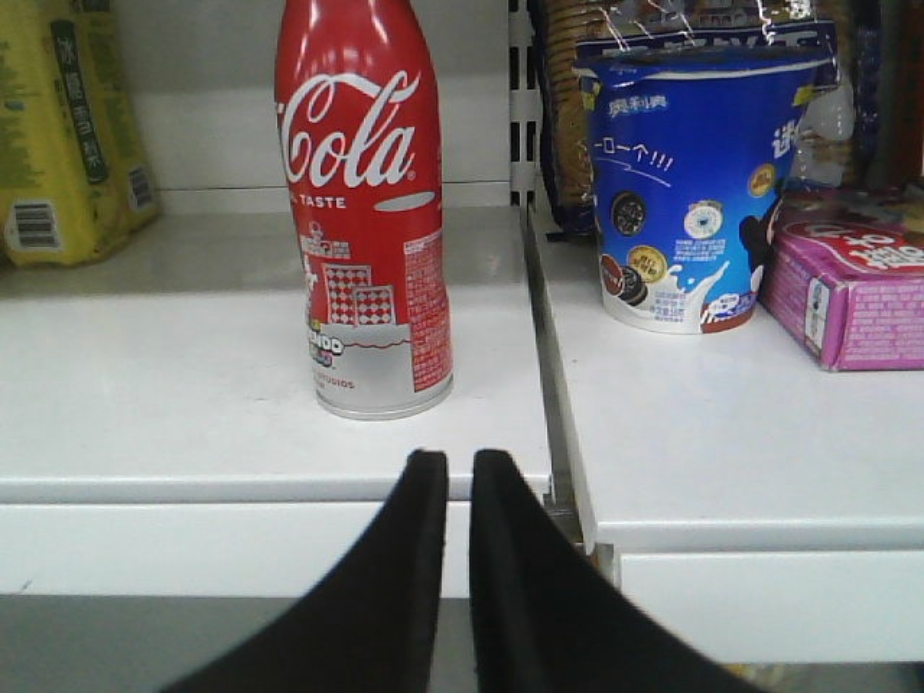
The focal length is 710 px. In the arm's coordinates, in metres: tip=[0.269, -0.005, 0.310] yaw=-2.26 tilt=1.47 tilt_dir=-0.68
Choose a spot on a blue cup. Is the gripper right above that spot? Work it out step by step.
Blue cup: at (679, 188)
Going straight down, the gripper lands at: (462, 502)
Offset right in the picture ≈ 0.084 m
Offset up in the picture ≈ 0.174 m
Picture right, in the arm's axes = (cos(yaw), sin(yaw)) = (cos(-2.26), sin(-2.26)) = (-0.636, -0.772)
Picture up, in the arm's axes = (-sin(yaw), cos(yaw)) = (0.772, -0.636)
Move = offset right × picture right + offset up × picture up = 0.084 × (-0.636, -0.772) + 0.174 × (0.772, -0.636) = (0.081, -0.176) m
Target = tip + move = (0.269, -0.005) + (0.081, -0.176) = (0.350, -0.181) m
Distance to move = √(0.081² + (-0.176)²) = 0.194 m
Lined up (within 0.02 m)? 0.194 ≥ 0.02, so no
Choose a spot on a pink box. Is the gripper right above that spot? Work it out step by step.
Pink box: at (852, 282)
Going straight down, the gripper lands at: (462, 502)
Offset right in the picture ≈ 0.137 m
Offset up in the picture ≈ 0.139 m
Picture right, in the arm's axes = (cos(yaw), sin(yaw)) = (cos(-2.26), sin(-2.26)) = (-0.636, -0.772)
Picture up, in the arm's axes = (-sin(yaw), cos(yaw)) = (0.772, -0.636)
Move = offset right × picture right + offset up × picture up = 0.137 × (-0.636, -0.772) + 0.139 × (0.772, -0.636) = (0.020, -0.194) m
Target = tip + move = (0.269, -0.005) + (0.020, -0.194) = (0.289, -0.199) m
Distance to move = √(0.020² + (-0.194)²) = 0.195 m
Lined up (within 0.02 m)? 0.195 ≥ 0.02, so no
